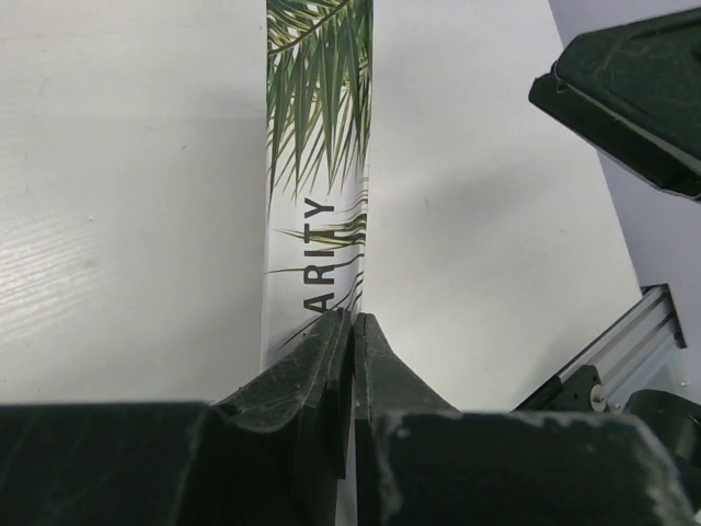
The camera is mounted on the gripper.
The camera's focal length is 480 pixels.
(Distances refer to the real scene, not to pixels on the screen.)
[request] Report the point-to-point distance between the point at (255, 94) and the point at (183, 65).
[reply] 5 centimetres
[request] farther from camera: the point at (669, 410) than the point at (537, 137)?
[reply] no
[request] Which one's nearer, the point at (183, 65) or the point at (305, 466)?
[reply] the point at (305, 466)
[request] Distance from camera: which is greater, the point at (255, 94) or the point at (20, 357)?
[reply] the point at (255, 94)
